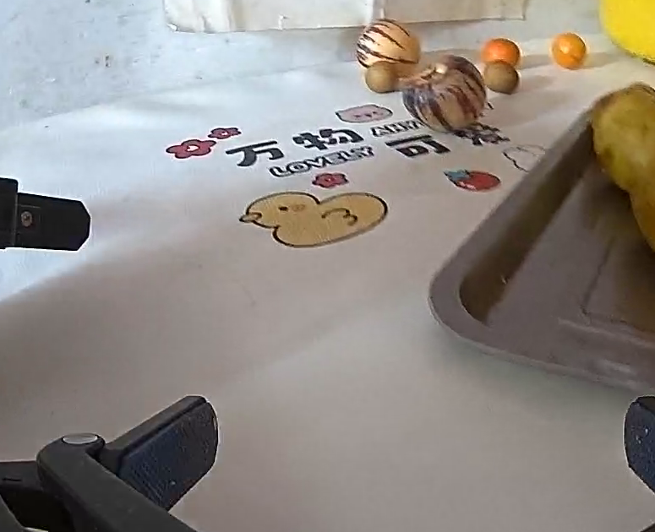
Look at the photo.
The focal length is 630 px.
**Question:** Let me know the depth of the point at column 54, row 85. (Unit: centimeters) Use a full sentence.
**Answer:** In camera coordinates, the point at column 54, row 85 has a depth of 46.5cm.

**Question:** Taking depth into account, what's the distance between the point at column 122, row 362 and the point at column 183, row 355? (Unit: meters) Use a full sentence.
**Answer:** Measured in 3D, the distance from the point at column 122, row 362 to the point at column 183, row 355 is 0.024m.

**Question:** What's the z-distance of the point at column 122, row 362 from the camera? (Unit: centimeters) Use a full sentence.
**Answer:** The camera sees the point at column 122, row 362 at a depth of 22.8cm.

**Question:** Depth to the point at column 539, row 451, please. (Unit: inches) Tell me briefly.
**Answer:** The point at column 539, row 451 sits 7.0in from the camera.

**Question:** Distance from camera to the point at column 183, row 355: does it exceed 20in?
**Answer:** Nope

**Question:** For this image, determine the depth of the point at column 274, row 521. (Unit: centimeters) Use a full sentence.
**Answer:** The camera sees the point at column 274, row 521 at a depth of 16.7cm.

